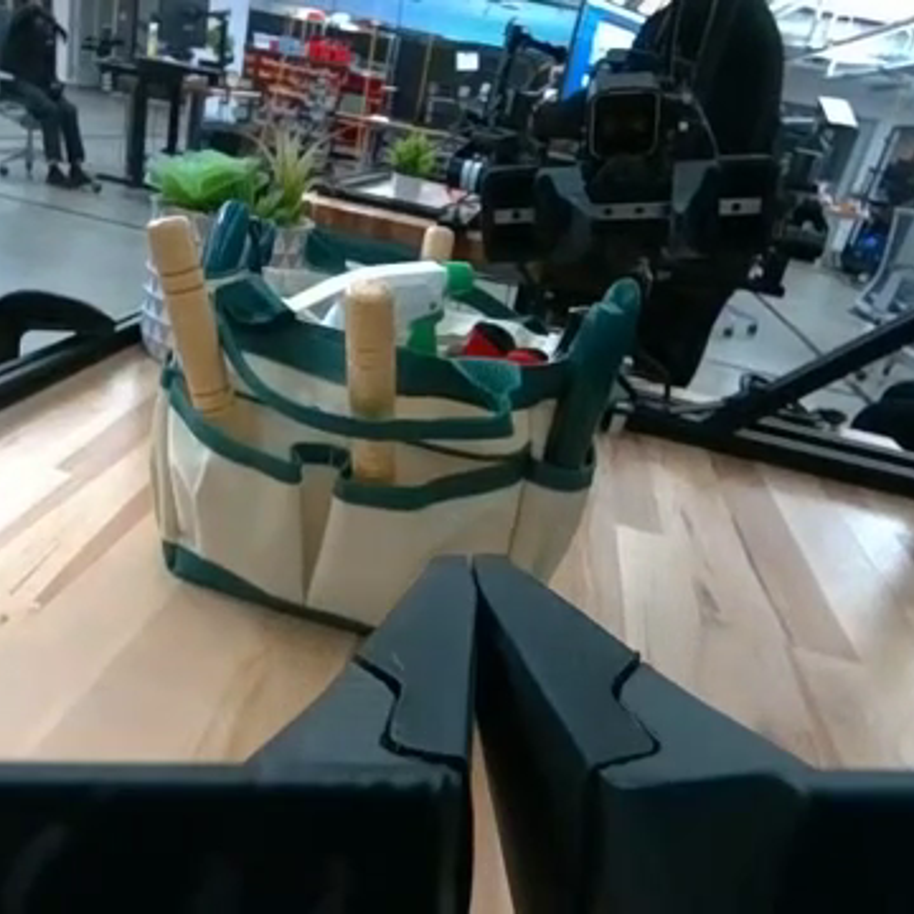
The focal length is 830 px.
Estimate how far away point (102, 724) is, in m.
0.308
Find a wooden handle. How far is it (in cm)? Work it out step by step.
Position in the image: (173, 252)
Edge pixels: (166, 219), (217, 424)
Size in pixels = sqrt((217 - 166)^2 + (424 - 219)^2) = 211 px
Real size: about 8.2 cm
Depth = focal length * real size / size in pixels = 830 * 8.2 / 211 = 32.3 cm
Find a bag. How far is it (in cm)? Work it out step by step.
Position in the image: (311, 542)
Edge pixels: (155, 412), (577, 524)
Size in pixels = sqrt((577 - 155)^2 + (524 - 412)^2) = 437 px
Real size: about 19.2 cm
Depth = focal length * real size / size in pixels = 830 * 19.2 / 437 = 36.5 cm
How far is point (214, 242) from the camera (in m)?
0.393
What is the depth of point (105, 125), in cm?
522.6
